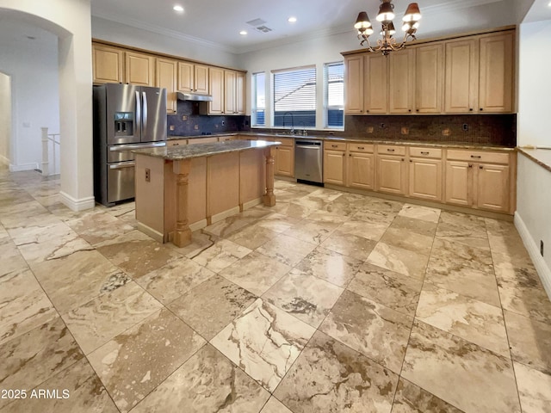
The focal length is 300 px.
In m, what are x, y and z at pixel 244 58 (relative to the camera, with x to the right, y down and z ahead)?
(-0.78, -3.68, 7.52)

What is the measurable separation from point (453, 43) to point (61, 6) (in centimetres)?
526

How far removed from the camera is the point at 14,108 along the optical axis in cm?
691

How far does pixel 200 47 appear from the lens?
6.74 m

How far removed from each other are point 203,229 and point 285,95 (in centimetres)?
451

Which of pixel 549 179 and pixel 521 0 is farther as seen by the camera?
pixel 521 0

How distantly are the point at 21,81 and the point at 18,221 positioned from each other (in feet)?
16.3

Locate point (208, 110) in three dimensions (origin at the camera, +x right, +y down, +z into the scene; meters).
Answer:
(-1.46, -2.11, 6.65)

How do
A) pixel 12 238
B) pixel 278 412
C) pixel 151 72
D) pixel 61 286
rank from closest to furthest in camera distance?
pixel 278 412 → pixel 61 286 → pixel 12 238 → pixel 151 72

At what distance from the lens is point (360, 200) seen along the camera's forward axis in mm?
5074

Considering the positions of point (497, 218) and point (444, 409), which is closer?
point (444, 409)

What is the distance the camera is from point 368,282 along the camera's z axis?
2445 mm

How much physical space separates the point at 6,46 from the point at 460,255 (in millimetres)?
9278

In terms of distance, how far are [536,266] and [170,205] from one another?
3.47 meters

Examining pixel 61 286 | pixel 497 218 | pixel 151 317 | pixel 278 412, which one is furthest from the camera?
pixel 497 218

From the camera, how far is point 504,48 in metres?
4.00

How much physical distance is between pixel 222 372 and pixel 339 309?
912mm

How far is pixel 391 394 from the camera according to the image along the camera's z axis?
55.9 inches

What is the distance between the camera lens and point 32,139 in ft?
23.9

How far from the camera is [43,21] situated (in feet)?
12.2

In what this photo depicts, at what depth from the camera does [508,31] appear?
156 inches

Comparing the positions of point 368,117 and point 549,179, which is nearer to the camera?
point 549,179

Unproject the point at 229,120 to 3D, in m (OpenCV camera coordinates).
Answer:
(-1.17, -2.18, 7.72)
